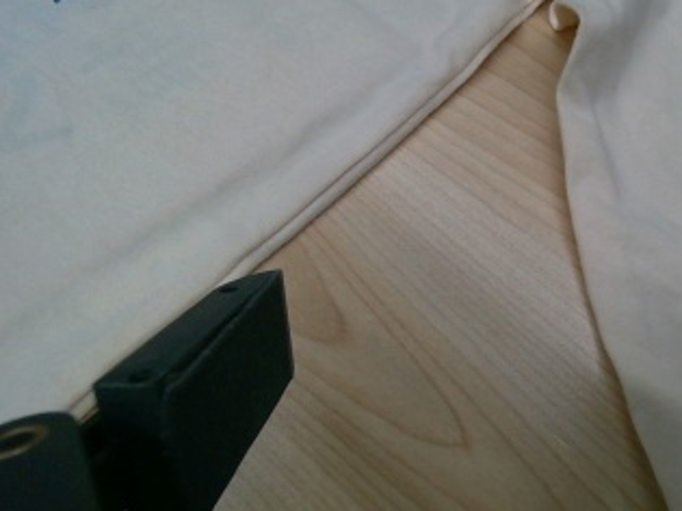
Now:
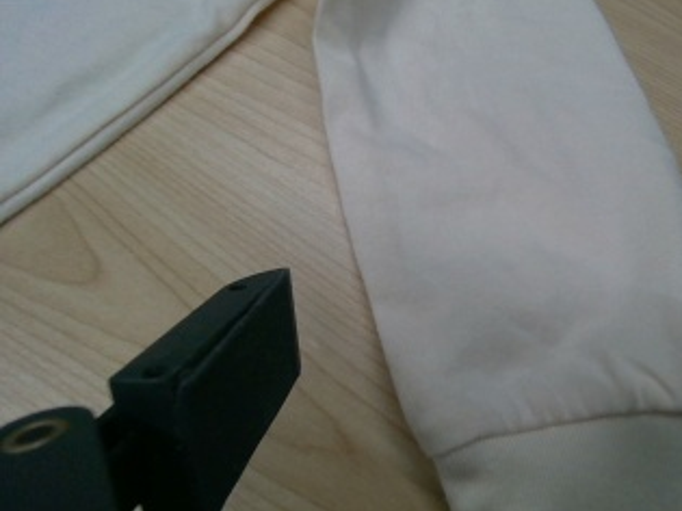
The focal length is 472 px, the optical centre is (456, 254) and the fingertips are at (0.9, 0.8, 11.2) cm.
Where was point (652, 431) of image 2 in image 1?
out of view
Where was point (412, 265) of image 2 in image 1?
[666, 363]
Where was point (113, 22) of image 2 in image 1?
[354, 61]
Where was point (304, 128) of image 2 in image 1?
[536, 188]
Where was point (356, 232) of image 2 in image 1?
[604, 318]
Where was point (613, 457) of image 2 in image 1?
out of view
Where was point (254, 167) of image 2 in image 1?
[489, 229]
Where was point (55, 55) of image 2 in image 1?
[301, 92]
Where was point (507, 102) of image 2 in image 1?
out of view
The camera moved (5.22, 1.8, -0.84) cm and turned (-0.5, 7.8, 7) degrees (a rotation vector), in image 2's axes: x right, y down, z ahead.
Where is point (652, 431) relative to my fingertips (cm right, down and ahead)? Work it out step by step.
Match in image 1: out of view, so can't triangulate
Estimated depth ≈ 12.2 cm
Right of the camera = (x - centre x) * depth / focal length = (652 - 456) * 12.2 / 472 = 5.1 cm
Down from the camera = (y - centre y) * depth / focal length = (431 - 254) * 12.2 / 472 = 4.6 cm
From the fingertips = (right, down, depth) - fingertips = (5.1, 4.6, 12.2) - (0.9, 0.8, 11.2) = (4.2, 3.8, 1.0) cm
Is that point where the fingertips would close? no
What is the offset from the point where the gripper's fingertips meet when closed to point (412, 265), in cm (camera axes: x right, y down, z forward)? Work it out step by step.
Match in image 1: (666, 363)
Lens distortion: small
Without the rotation = (666, 363) rotated by (0.5, -7.8, -7) degrees = (603, 332)
Disparity in x = 603 - 412 = 191 px
Pixels from centre = 603 - 456 = 147 px
Depth = (focal length * move right - pixels from centre * move ahead) / disparity = (472 * 5.22 - 147 * (-0.84)) / 191 = (2463.84 - (-123.48)) / 191 = 2587.32 / 191 = 13.5 cm
Right of the camera = (x - centre x) * depth / focal length = (412 - 456) * 13.5 / 472 = -1.3 cm
Down from the camera = (y - centre y) * depth / focal length = (265 - 254) * 13.5 / 472 = 0.3 cm
From the fingertips = (right, down, depth) - fingertips = (-1.3, 0.3, 13.5) - (0.9, 0.8, 11.2) = (-2.2, -0.5, 2.3) cm
Is that point where the fingertips would close? no
